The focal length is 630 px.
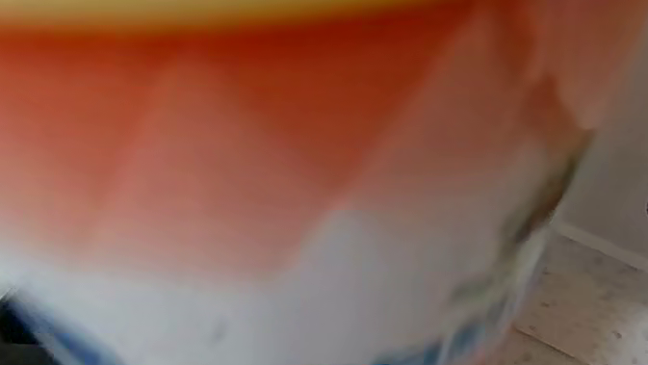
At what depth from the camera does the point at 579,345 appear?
20.5cm

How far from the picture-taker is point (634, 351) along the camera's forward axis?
0.198m

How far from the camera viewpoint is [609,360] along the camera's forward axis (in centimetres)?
20.1

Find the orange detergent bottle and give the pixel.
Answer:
(246,206)

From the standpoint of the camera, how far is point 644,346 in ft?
0.644

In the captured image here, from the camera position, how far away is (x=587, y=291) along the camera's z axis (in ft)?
0.654
